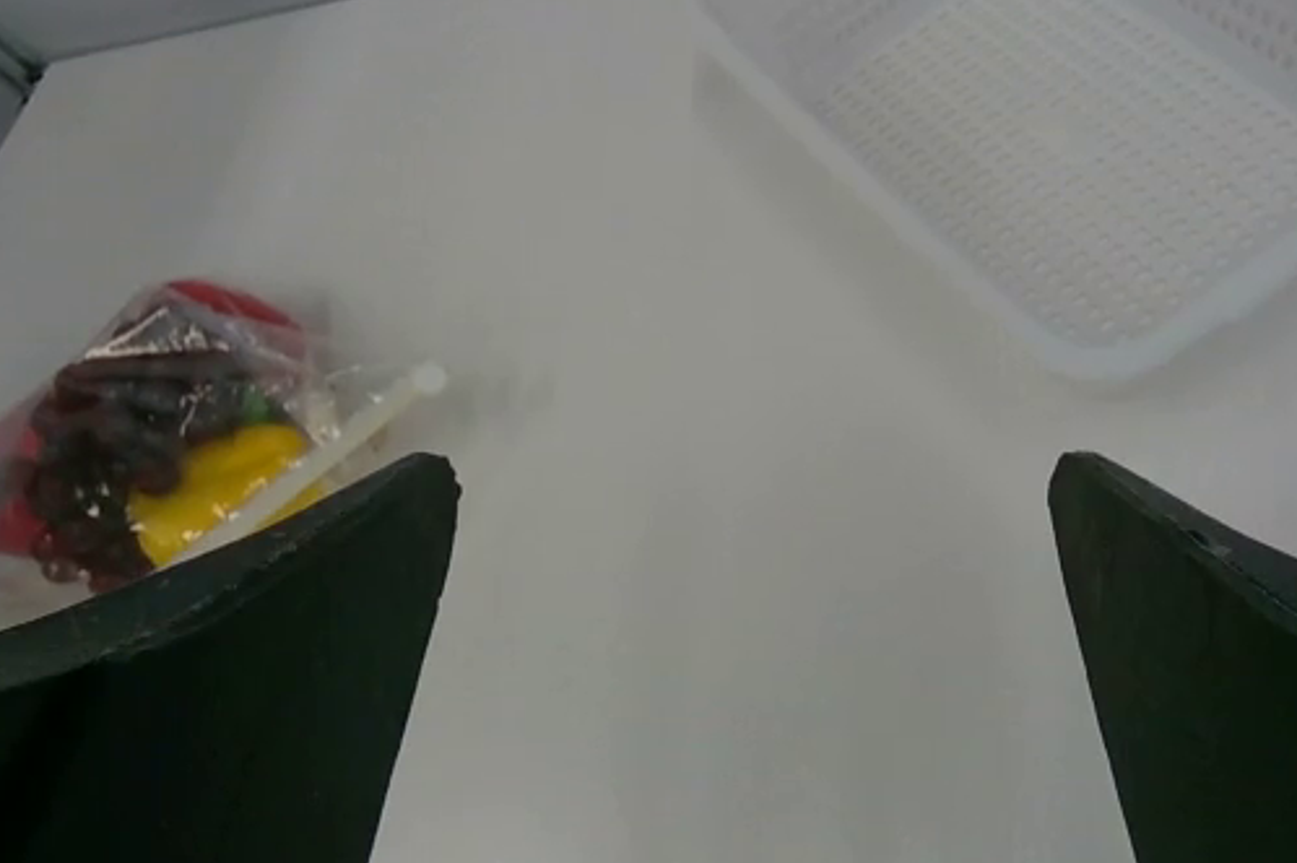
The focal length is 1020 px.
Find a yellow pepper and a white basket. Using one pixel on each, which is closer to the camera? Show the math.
Yellow pepper: pixel (222, 476), depth ≈ 51.0 cm
White basket: pixel (1124, 55), depth ≈ 57.1 cm
Comparison: 51.0 < 57.1
Answer: yellow pepper
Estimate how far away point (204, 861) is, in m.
0.08
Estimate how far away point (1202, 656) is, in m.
0.10
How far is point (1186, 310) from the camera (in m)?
0.37
